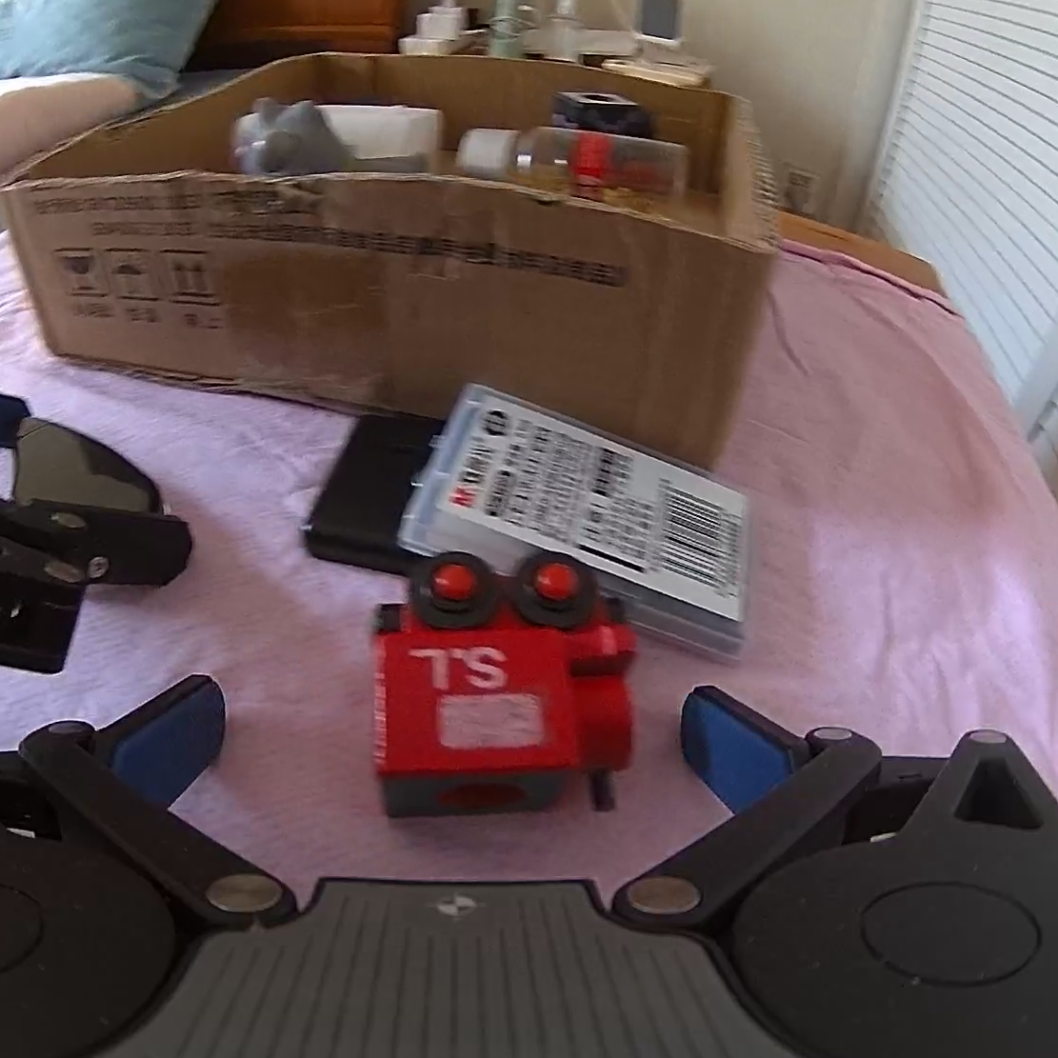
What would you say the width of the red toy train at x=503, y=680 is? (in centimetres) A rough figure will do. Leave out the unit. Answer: 5
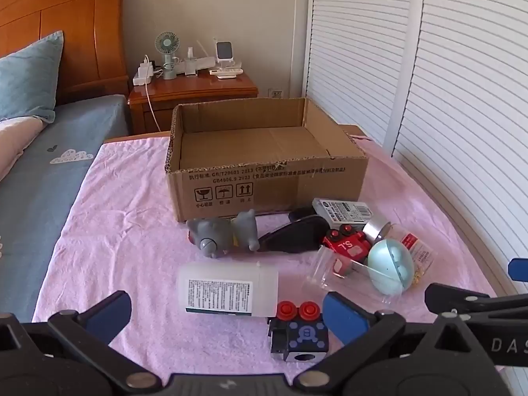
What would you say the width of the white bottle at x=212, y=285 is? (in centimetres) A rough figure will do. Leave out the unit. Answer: 4
